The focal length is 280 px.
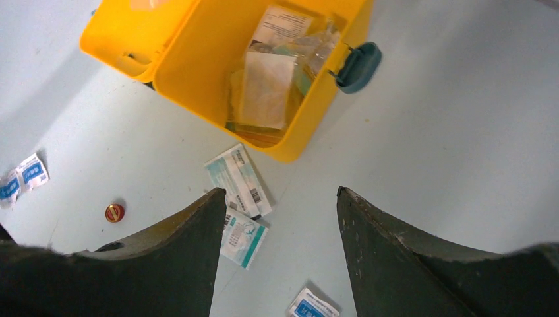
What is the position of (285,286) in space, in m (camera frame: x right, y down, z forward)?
(0.005, 0.156, 0.348)

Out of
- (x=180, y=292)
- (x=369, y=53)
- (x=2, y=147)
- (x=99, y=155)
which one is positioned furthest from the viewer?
(x=2, y=147)

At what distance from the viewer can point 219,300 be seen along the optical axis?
36.1 centimetres

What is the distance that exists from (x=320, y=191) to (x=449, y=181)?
15.2cm

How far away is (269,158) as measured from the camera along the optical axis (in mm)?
377

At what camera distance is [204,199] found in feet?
0.396

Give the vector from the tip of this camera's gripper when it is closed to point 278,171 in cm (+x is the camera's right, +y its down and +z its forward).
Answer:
(-0.4, -0.2, 22.2)

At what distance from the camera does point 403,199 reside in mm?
339

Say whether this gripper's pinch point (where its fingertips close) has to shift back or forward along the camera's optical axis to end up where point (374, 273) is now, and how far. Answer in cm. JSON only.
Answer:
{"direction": "back", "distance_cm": 6.1}

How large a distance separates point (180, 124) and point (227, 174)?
0.105 m

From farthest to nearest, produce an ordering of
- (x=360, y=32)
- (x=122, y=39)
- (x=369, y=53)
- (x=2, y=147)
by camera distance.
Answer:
(x=2, y=147)
(x=122, y=39)
(x=360, y=32)
(x=369, y=53)

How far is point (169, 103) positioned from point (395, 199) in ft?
1.111

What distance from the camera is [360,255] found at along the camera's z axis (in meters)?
0.105

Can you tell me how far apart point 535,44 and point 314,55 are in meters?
0.265

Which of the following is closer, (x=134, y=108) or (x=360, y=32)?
(x=360, y=32)

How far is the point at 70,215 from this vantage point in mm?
421

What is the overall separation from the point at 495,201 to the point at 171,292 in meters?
0.367

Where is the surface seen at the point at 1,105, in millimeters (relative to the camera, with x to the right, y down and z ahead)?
(-476, -92, 478)

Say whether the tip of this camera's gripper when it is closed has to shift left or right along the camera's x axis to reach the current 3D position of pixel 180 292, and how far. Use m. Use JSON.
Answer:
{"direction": "left", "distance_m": 0.029}

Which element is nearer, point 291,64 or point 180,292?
point 180,292

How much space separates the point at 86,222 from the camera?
0.414 metres

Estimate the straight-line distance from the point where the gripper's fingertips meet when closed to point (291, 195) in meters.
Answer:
0.217

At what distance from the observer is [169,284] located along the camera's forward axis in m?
0.074

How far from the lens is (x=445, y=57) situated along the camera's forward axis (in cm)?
35.4

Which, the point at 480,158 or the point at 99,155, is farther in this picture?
the point at 99,155

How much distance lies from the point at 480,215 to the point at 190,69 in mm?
369

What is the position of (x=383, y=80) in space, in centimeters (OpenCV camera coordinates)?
(13.2, -10.2, 36.4)
